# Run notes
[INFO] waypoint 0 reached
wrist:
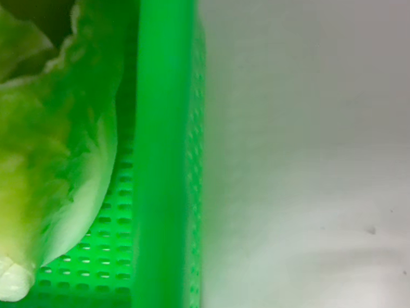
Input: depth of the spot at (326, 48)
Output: 16.7 centimetres
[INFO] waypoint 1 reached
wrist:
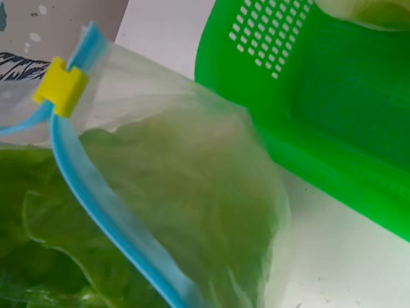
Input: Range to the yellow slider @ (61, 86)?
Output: 11.5 centimetres
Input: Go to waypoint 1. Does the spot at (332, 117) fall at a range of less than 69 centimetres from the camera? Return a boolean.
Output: true
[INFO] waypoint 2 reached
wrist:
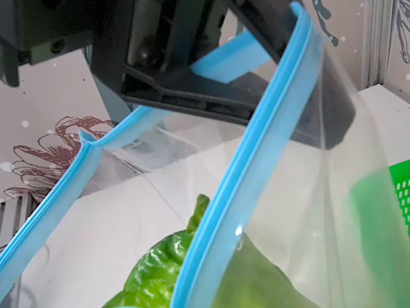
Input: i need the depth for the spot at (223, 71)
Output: 13.6 centimetres
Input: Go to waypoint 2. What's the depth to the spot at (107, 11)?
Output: 12.6 centimetres
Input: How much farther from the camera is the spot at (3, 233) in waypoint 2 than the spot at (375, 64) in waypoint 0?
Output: 48.8 centimetres
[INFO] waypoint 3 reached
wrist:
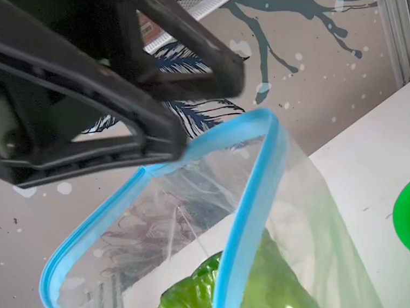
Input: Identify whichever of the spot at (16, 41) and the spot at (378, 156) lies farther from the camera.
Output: the spot at (378, 156)
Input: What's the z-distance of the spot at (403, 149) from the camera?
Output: 58.0 centimetres
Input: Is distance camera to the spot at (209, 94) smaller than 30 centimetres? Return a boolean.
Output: true
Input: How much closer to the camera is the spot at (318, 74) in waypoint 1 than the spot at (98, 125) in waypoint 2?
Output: 33.6 centimetres
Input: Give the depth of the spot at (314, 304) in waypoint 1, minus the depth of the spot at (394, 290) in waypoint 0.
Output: 16.2 centimetres
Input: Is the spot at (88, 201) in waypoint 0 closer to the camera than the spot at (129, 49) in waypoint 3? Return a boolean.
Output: true
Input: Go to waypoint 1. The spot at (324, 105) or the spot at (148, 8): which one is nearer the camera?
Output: the spot at (324, 105)
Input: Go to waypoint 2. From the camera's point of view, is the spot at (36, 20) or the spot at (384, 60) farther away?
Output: the spot at (384, 60)
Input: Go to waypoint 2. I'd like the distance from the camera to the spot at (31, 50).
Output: 11.9 centimetres
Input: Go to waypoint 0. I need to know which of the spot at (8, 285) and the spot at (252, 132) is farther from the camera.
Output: the spot at (252, 132)
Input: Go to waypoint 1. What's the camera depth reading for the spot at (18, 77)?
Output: 60.3 centimetres
